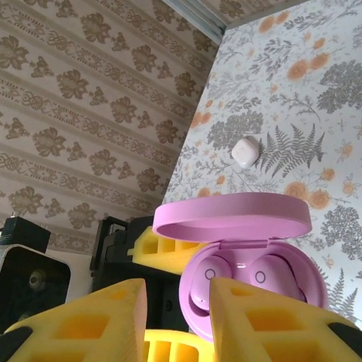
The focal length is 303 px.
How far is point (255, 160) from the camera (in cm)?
56.3
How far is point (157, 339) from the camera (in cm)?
13.2
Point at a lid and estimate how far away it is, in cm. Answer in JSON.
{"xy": [234, 215], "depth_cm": 9.5}
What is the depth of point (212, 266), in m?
0.128
